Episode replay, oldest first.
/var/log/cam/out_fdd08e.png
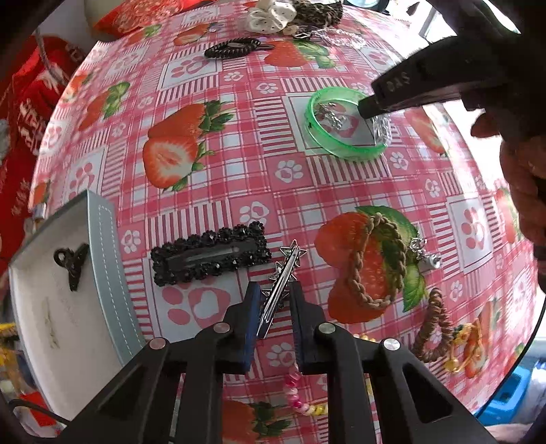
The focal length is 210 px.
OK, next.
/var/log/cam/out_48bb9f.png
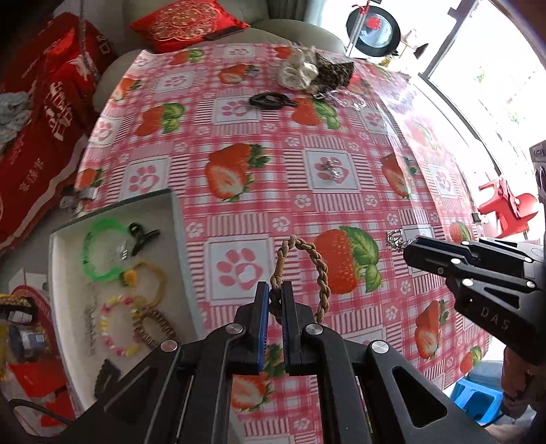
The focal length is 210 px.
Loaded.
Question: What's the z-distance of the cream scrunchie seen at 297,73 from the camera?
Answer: From the viewpoint of this photo, the cream scrunchie seen at 297,73 is 29.6 cm away.

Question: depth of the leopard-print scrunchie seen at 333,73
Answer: From the viewpoint of this photo, the leopard-print scrunchie seen at 333,73 is 31.1 cm away.

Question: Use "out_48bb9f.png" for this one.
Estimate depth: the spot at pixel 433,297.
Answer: The spot at pixel 433,297 lies at roughly 23.2 cm from the camera.

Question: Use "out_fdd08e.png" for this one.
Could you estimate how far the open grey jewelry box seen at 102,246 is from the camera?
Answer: In camera coordinates, the open grey jewelry box seen at 102,246 has a depth of 10.9 cm.

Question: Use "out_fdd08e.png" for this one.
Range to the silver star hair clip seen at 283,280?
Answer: Relative to the camera, the silver star hair clip seen at 283,280 sits at a depth of 12.8 cm.

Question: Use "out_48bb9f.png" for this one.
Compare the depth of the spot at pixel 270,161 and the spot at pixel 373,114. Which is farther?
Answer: Looking at the spot at pixel 270,161 and the spot at pixel 373,114, the one further back is the spot at pixel 373,114.

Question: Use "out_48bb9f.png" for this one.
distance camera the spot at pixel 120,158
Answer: The distance from the camera to the spot at pixel 120,158 is 24.3 cm.

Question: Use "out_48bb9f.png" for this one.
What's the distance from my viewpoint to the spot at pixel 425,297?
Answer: The range from the camera to the spot at pixel 425,297 is 23.2 cm.

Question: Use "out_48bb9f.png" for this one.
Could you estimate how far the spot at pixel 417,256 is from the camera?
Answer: The spot at pixel 417,256 sits 13.5 cm from the camera.

